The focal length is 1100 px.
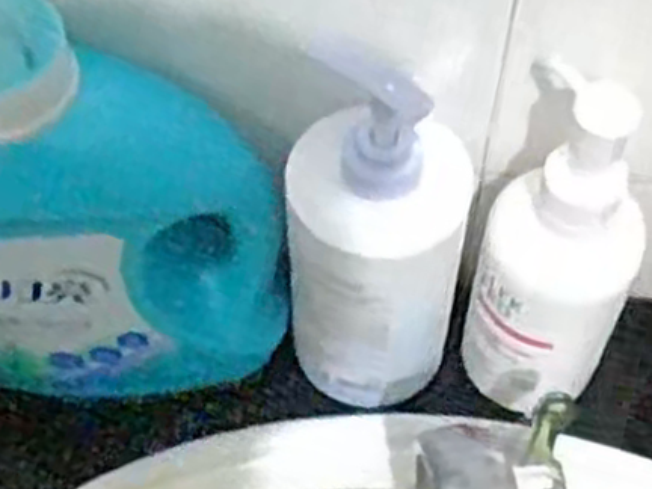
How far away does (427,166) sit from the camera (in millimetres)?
480

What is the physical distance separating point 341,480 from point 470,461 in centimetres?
13.3

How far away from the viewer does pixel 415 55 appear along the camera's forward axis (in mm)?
503

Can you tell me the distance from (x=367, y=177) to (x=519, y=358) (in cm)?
14.2

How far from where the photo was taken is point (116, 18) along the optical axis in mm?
454

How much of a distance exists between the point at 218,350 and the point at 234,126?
0.460ft

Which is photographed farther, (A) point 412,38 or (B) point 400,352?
(B) point 400,352

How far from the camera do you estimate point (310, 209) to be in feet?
1.553

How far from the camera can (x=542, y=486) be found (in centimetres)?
50.4

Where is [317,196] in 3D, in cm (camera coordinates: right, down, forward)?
(-0.4, -2.1, 47.5)

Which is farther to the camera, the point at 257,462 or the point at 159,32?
the point at 257,462

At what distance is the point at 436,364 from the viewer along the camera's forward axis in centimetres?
59.5

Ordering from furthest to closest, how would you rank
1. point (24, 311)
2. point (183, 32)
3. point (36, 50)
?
1. point (24, 311)
2. point (183, 32)
3. point (36, 50)

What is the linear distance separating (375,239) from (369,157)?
3.5cm

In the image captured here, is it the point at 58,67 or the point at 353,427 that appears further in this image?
the point at 353,427

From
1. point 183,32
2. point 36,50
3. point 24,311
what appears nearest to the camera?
point 36,50

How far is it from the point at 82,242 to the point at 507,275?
7.49 inches

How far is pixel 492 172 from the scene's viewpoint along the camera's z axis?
538mm

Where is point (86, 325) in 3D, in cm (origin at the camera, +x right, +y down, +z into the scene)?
(-11.6, 3.9, 53.7)

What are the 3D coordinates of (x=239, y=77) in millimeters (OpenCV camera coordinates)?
(-39, -74, 487)

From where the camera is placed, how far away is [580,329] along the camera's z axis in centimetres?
53.4

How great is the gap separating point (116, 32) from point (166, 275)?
5.05 inches

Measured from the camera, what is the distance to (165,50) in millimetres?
470
